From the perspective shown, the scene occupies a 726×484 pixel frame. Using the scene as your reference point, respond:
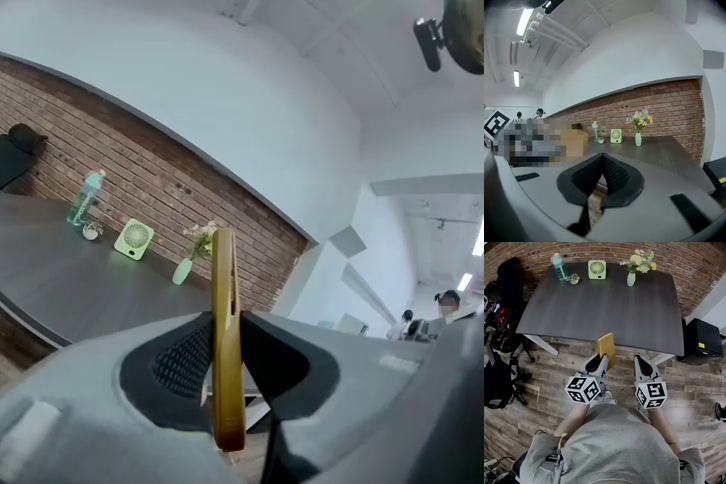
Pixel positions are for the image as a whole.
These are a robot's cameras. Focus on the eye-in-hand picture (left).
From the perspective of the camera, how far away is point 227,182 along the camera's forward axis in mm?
1045

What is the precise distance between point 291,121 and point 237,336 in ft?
4.657

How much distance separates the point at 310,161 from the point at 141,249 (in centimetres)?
131.7

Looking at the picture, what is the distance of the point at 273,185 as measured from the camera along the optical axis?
1.039 metres

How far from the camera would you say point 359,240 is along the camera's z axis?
4.011ft

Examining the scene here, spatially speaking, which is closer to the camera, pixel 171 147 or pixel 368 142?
pixel 171 147

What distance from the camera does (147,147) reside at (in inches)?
31.51

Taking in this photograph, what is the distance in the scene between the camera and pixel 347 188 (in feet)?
4.164

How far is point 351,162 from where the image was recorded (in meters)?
1.379

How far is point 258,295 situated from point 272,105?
1464mm

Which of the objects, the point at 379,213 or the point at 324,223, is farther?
the point at 379,213

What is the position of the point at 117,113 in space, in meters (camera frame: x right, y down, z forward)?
(-0.779, -0.815, 0.668)

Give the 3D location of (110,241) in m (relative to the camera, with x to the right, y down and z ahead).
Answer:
(-0.622, 0.004, 0.624)

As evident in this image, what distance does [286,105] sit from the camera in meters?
0.998

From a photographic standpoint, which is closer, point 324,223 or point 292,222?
point 292,222

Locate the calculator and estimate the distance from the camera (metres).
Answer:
[224, 337], 0.098 metres

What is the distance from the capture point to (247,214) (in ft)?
3.742

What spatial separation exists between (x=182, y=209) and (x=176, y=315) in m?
0.683
